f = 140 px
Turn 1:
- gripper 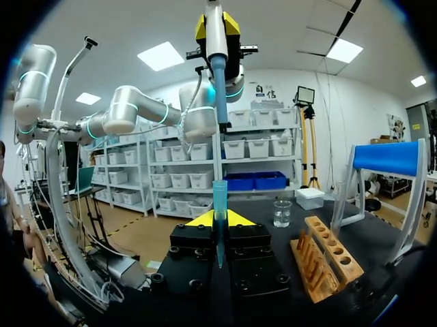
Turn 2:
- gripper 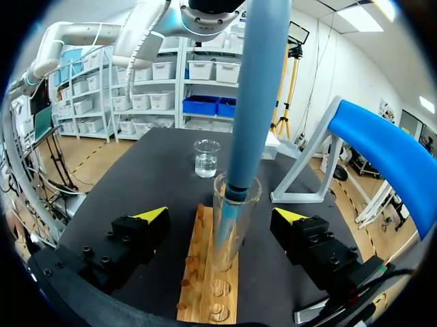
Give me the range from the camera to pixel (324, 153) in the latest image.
2.23 m
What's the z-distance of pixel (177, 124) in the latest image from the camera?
1.82 m
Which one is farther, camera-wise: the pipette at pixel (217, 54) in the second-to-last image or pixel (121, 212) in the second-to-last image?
pixel (121, 212) in the second-to-last image
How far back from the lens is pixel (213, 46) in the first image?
0.13 m
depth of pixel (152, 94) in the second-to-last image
2.76 m
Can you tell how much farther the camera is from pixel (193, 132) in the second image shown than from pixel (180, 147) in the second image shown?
0.13 m
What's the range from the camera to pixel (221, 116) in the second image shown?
1.68 m
